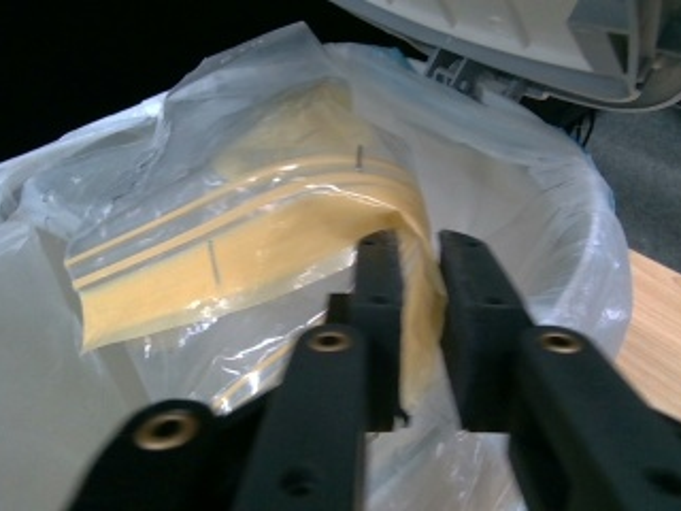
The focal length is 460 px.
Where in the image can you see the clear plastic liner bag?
(15, 243)

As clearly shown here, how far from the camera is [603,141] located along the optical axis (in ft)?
4.765

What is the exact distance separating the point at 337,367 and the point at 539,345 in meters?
0.031

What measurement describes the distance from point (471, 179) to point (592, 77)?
0.065m

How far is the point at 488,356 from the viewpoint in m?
0.076

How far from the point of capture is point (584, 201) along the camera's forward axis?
12.9 centimetres

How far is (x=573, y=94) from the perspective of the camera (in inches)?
5.71

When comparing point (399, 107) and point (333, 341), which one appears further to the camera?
point (399, 107)

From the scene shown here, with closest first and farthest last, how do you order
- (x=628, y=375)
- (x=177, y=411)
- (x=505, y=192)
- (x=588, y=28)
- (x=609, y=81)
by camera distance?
1. (x=177, y=411)
2. (x=588, y=28)
3. (x=609, y=81)
4. (x=505, y=192)
5. (x=628, y=375)

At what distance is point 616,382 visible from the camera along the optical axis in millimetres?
59

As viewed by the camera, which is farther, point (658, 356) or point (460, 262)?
point (658, 356)

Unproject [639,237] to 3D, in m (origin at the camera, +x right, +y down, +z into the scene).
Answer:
(0.805, -0.049, 1.176)

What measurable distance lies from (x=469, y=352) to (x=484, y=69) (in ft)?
0.438

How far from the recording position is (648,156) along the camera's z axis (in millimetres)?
1376

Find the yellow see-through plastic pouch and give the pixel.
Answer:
(252, 265)

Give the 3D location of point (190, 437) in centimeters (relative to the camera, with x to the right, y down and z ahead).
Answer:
(-1.8, 2.2, 5.8)

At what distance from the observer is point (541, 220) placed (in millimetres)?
145

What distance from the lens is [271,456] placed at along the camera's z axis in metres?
0.052

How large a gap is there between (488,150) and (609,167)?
4.818 feet
